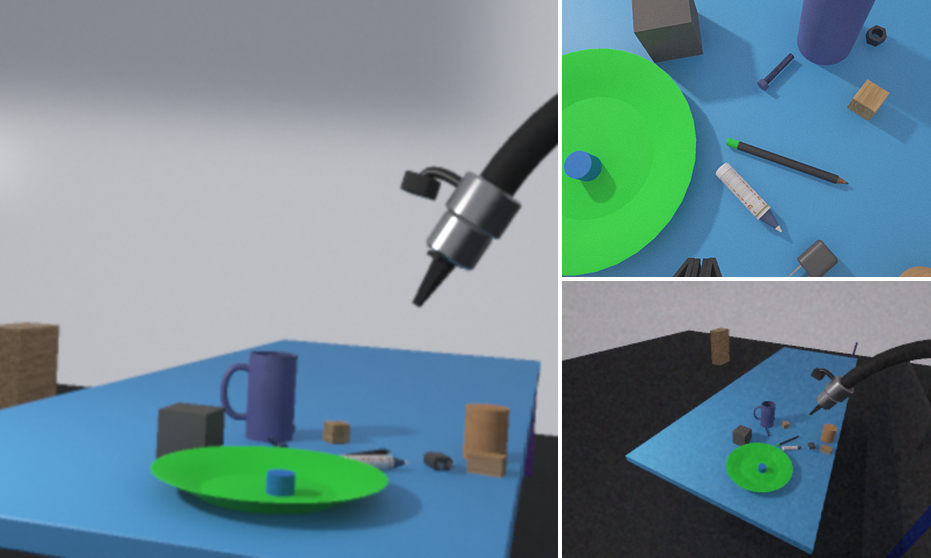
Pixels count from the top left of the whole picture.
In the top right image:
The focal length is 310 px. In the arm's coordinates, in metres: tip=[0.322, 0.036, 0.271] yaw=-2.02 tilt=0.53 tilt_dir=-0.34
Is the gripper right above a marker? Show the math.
Marker: pixel (746, 195)
Where the gripper would land: (741, 242)
Offset right in the image ≈ 0.007 m
Offset up in the image ≈ 0.046 m
Image right, in the arm's axes = (cos(yaw), sin(yaw)) = (cos(-2.02), sin(-2.02)) = (-0.434, -0.901)
Image up, in the arm's axes = (-sin(yaw), cos(yaw)) = (0.901, -0.434)
Move = offset right · image right + offset up · image up = 0.007 · (-0.434, -0.901) + 0.046 · (0.901, -0.434) = (0.038, -0.026) m
Goal = tip + move = (0.322, 0.036) + (0.038, -0.026) = (0.360, 0.010) m
Distance to move = √(0.038² + (-0.026)²) = 0.046 m
Lined up (within 0.02 m)? 0.046 ≥ 0.02, so no
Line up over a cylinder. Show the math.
Cylinder: pixel (582, 166)
Where the gripper would land: (741, 242)
Offset right in the image ≈ -0.163 m
Offset up in the image ≈ 0.077 m
Image right, in the arm's axes = (cos(yaw), sin(yaw)) = (cos(-2.02), sin(-2.02)) = (-0.434, -0.901)
Image up, in the arm's axes = (-sin(yaw), cos(yaw)) = (0.901, -0.434)
Move = offset right · image right + offset up · image up = -0.163 · (-0.434, -0.901) + 0.077 · (0.901, -0.434) = (0.140, 0.113) m
Goal = tip + move = (0.322, 0.036) + (0.140, 0.113) = (0.462, 0.149) m
Distance to move = √(0.140² + 0.113²) = 0.180 m
Lined up before the move (within 0.02 m)? 0.180 ≥ 0.02, so no
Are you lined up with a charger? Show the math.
Charger: pixel (816, 261)
Where the gripper would land: (741, 242)
Offset right in the image ≈ 0.070 m
Offset up in the image ≈ -0.016 m
Image right, in the arm's axes = (cos(yaw), sin(yaw)) = (cos(-2.02), sin(-2.02)) = (-0.434, -0.901)
Image up, in the arm's axes = (-sin(yaw), cos(yaw)) = (0.901, -0.434)
Move = offset right · image right + offset up · image up = 0.070 · (-0.434, -0.901) + (-0.016) · (0.901, -0.434) = (-0.045, -0.056) m
Goal = tip + move = (0.322, 0.036) + (-0.045, -0.056) = (0.277, -0.020) m
Distance to move = √((-0.045)² + (-0.056)²) = 0.072 m
Lined up (within 0.02 m)? 0.072 ≥ 0.02, so no
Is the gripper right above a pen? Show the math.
Pen: pixel (785, 161)
Where the gripper would land: (741, 242)
Offset right in the image ≈ 0.047 m
Offset up in the image ≈ 0.080 m
Image right, in the arm's axes = (cos(yaw), sin(yaw)) = (cos(-2.02), sin(-2.02)) = (-0.434, -0.901)
Image up, in the arm's axes = (-sin(yaw), cos(yaw)) = (0.901, -0.434)
Move = offset right · image right + offset up · image up = 0.047 · (-0.434, -0.901) + 0.080 · (0.901, -0.434) = (0.052, -0.077) m
Goal = tip + move = (0.322, 0.036) + (0.052, -0.077) = (0.374, -0.041) m
Distance to move = √(0.052² + (-0.077)²) = 0.093 m
Lined up (within 0.02 m)? 0.093 ≥ 0.02, so no
